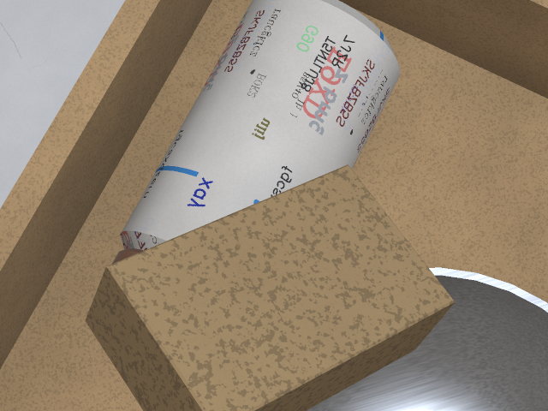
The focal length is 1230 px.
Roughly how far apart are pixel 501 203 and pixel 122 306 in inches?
8.06

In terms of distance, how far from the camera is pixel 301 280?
1.349ft

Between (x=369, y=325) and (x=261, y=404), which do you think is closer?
(x=261, y=404)

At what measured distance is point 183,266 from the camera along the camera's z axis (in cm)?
39.9

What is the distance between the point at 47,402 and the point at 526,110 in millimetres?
242

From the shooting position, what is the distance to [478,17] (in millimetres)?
510

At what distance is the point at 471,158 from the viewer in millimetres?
536

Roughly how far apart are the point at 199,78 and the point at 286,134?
0.302ft

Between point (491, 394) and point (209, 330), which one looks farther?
point (491, 394)

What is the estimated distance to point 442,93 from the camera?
1.787 ft

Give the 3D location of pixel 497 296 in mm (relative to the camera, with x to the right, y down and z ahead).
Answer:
(87, 35, 477)

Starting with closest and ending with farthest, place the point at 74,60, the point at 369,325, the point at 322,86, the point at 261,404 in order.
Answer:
the point at 261,404, the point at 369,325, the point at 322,86, the point at 74,60

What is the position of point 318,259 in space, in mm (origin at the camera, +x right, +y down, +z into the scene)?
(15, 18, 419)

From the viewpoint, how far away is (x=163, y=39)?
50.6 centimetres

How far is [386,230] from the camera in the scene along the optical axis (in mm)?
435

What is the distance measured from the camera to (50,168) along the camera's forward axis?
1.489ft

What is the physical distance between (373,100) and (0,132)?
0.546 ft

